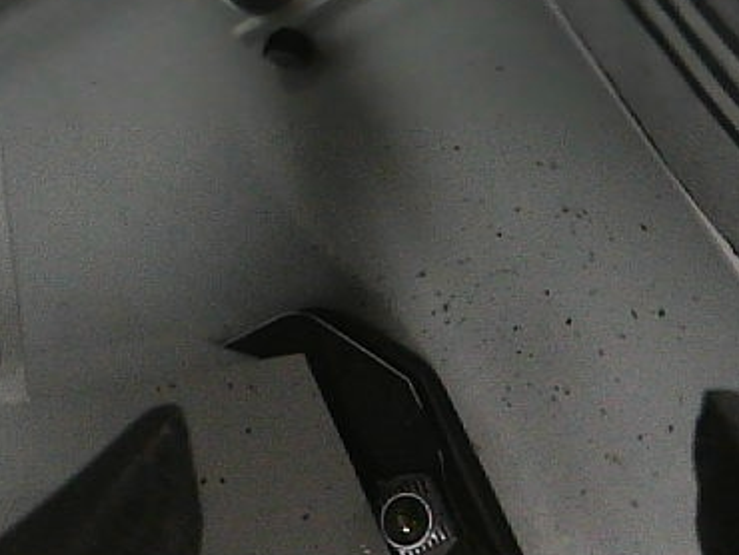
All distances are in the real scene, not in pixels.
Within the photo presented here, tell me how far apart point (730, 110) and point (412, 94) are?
2.503 ft

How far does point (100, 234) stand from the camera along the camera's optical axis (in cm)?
126.4

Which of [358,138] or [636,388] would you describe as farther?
[358,138]

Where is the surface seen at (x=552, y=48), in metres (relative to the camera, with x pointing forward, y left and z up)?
(1.166, -0.223, 0.279)

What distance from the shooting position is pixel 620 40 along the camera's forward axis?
59.4 centimetres

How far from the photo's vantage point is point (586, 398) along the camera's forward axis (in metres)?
1.055

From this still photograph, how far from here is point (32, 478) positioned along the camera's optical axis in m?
0.605

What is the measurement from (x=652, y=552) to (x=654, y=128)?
0.541 metres

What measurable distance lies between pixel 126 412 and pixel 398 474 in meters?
0.334

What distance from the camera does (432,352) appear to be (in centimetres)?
111.7

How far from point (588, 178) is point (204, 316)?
486 mm

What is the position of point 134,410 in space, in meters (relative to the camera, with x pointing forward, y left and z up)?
(0.708, 0.163, -0.092)

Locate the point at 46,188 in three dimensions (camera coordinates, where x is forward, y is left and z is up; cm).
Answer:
(130.1, 41.6, 11.7)

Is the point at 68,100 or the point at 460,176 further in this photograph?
the point at 68,100

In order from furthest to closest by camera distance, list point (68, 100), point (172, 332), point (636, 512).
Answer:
1. point (68, 100)
2. point (172, 332)
3. point (636, 512)

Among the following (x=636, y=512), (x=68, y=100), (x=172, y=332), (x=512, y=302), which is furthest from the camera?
(x=68, y=100)

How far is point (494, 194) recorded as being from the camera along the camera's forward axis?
1.151 m

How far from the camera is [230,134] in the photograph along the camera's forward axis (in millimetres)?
1253

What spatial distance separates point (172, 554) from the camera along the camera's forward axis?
105 mm

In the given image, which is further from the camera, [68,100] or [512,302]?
[68,100]

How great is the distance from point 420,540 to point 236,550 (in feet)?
0.780

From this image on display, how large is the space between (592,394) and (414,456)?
0.715 feet

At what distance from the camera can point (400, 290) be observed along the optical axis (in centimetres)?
115.0
